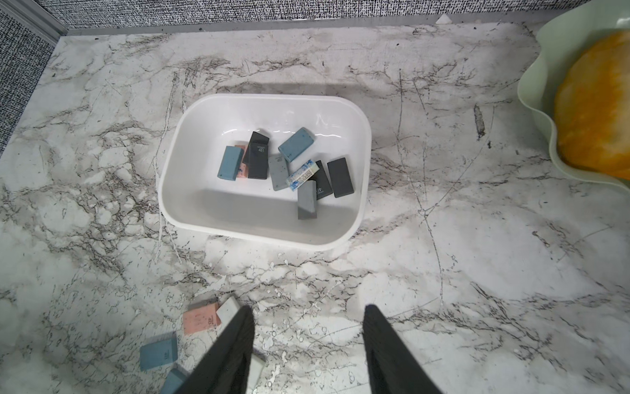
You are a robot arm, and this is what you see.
Which would the camera see as farther away: the surface at (332,93) or the surface at (170,15)?
(A) the surface at (332,93) (B) the surface at (170,15)
Answer: B
So how far away from us is the surface at (163,115) in this picture?
(A) 15.6 inches (B) 46.8 inches (C) 9.0 inches (D) 27.0 inches
Answer: A
Say how far the surface at (301,99) is from the surface at (455,82).
(A) 4.3 inches (B) 8.5 inches (C) 16.9 inches
Answer: B
In terms of depth, which comes first from the camera: the surface at (301,99) or the surface at (455,80)?
(A) the surface at (301,99) (B) the surface at (455,80)
Answer: A
What's the camera depth reading for the surface at (515,27)?
(A) 12.8 inches (B) 7.5 inches
Answer: A
The surface at (455,82) — depth?
(A) 19.2 inches (B) 12.7 inches
Answer: B
